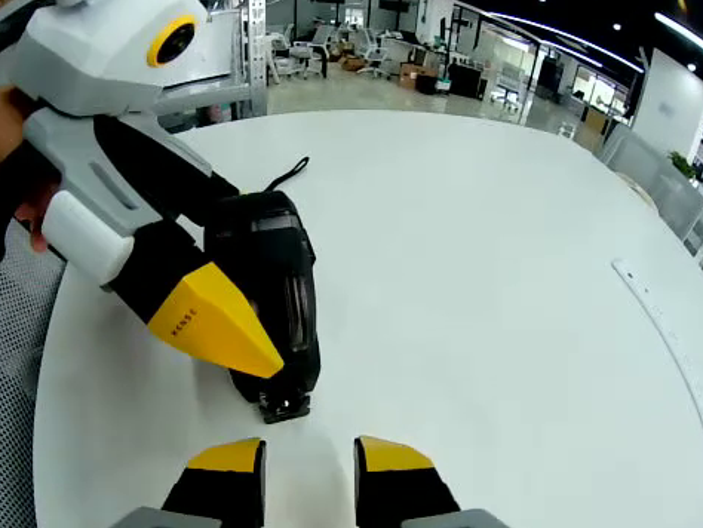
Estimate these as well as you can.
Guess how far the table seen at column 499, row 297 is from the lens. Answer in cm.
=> 22.8 cm.
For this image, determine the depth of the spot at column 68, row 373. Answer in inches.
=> 5.3 in.
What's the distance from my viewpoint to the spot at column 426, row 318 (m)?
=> 0.205 m.
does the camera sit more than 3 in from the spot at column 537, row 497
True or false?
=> True.
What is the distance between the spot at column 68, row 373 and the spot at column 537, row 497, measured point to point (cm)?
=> 30.6 cm.
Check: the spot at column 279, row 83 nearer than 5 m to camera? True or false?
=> True.
